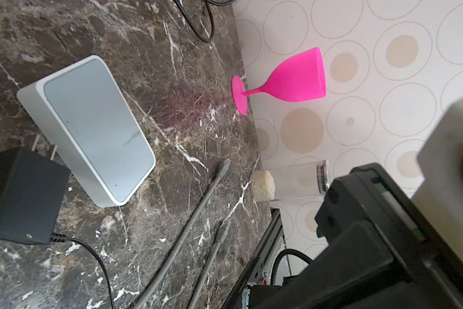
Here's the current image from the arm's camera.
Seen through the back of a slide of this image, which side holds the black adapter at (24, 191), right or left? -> Right
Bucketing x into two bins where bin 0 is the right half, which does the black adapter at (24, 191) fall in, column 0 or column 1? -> Column 1
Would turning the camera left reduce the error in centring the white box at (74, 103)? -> Yes
